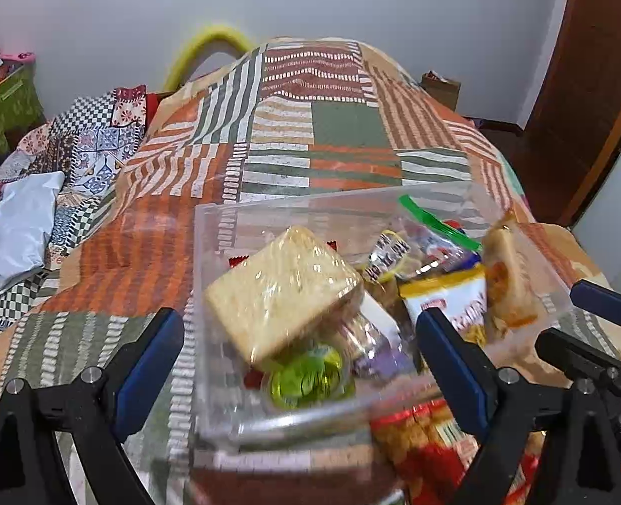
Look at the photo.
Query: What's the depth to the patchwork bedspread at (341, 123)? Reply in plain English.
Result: It's 0.413 m away.
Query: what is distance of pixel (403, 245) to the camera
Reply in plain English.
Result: Around 0.212 m.
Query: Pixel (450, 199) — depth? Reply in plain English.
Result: About 0.263 m from the camera.
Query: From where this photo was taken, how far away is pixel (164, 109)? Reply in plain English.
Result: 0.625 m or so.
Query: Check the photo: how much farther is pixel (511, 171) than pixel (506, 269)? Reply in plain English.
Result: It's 0.282 m farther away.
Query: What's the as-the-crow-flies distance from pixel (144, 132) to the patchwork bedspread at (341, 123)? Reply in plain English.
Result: Around 0.570 m.
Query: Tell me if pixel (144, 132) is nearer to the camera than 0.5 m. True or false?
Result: false
